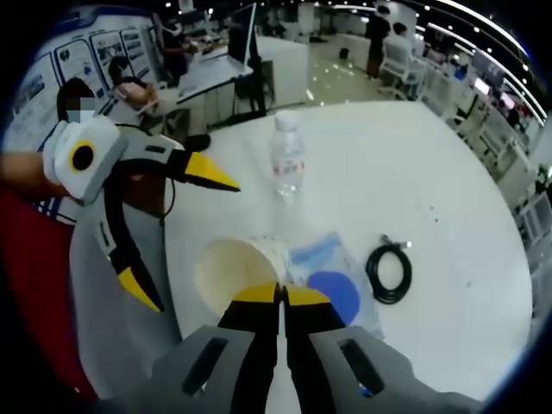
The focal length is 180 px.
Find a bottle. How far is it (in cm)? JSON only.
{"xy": [286, 144], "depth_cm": 27.2}
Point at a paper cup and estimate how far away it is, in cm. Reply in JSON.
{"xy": [233, 265], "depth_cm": 13.0}
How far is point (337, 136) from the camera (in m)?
0.480
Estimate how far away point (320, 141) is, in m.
0.470
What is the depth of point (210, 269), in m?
0.132
